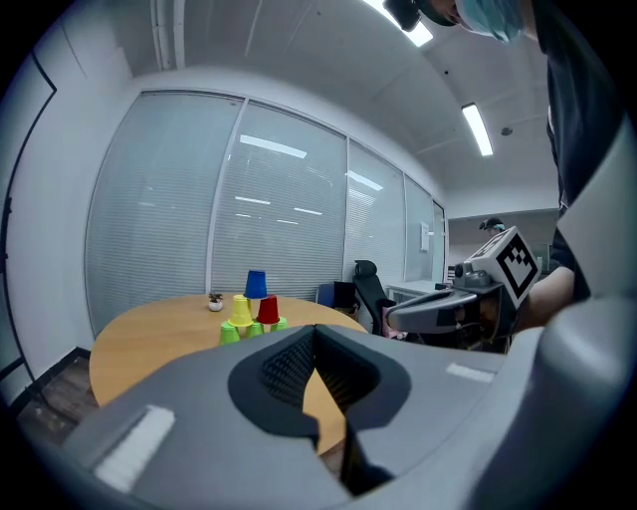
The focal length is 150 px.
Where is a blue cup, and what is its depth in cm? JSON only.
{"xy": [256, 283], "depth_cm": 40.0}
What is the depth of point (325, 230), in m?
1.294
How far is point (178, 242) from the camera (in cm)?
76.9
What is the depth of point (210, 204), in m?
0.865
